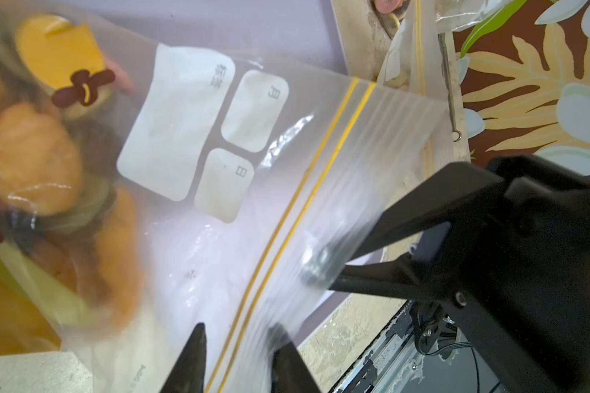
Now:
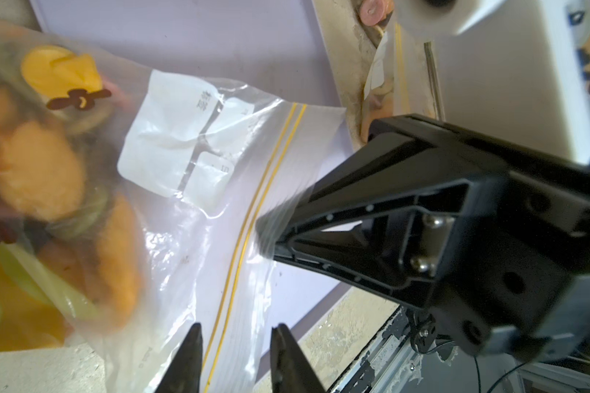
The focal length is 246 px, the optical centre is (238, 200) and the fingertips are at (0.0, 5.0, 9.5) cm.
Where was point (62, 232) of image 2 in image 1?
[57, 229]
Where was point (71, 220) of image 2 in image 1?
[67, 216]
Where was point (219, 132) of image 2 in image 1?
[238, 123]
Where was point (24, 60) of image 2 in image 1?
[15, 31]
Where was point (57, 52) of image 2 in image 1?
[52, 22]
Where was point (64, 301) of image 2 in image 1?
[53, 309]
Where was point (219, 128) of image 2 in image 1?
[238, 118]
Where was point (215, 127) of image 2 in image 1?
[233, 115]
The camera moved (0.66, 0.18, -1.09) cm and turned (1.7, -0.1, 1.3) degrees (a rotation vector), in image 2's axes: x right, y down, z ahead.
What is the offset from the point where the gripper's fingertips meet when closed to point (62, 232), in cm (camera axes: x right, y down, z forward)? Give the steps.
In image 1: (57, 229)
Lens distortion: small
With the camera's turn undone = (57, 229) rotated by (-1.7, 0.1, -1.3) degrees = (58, 241)
Parallax in y = 241 - 232 = 9 px, too small to triangulate
Depth ≈ 10.8 cm
Right of the camera = (x - centre x) · depth / focal length = (62 - 238) · 10.8 / 246 = -7.7 cm
Down from the camera = (y - centre y) · depth / focal length = (232 - 200) · 10.8 / 246 = 1.4 cm
Offset = (right, down, depth) - fingertips = (-7.7, 1.4, 10.8) - (0.0, 5.0, 9.5) = (-7.7, -3.6, 1.3) cm
Would closing now pinch that exact spot? no
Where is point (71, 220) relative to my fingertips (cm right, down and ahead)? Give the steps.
In image 1: (67, 216)
Lens distortion: small
With the camera's turn undone = (67, 216) rotated by (-1.7, 0.1, -1.3) degrees = (68, 227)
Parallax in y = 227 - 220 = 7 px, too small to triangulate
Depth ≈ 11.0 cm
Right of the camera = (x - centre x) · depth / focal length = (71 - 238) · 11.0 / 246 = -7.5 cm
Down from the camera = (y - centre y) · depth / focal length = (220 - 200) · 11.0 / 246 = 0.9 cm
Offset = (right, down, depth) - fingertips = (-7.5, 0.9, 11.0) - (0.0, 5.0, 9.5) = (-7.5, -4.1, 1.5) cm
Would closing now pinch that exact spot? no
